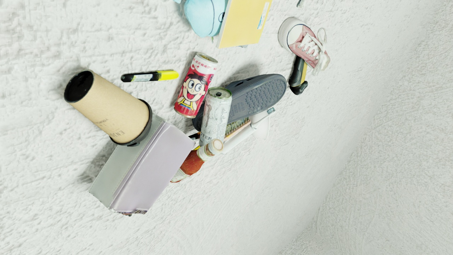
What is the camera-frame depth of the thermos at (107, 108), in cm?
54.5
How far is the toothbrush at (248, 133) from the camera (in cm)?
92.5
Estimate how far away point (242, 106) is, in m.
0.787
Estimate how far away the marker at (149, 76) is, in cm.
61.7
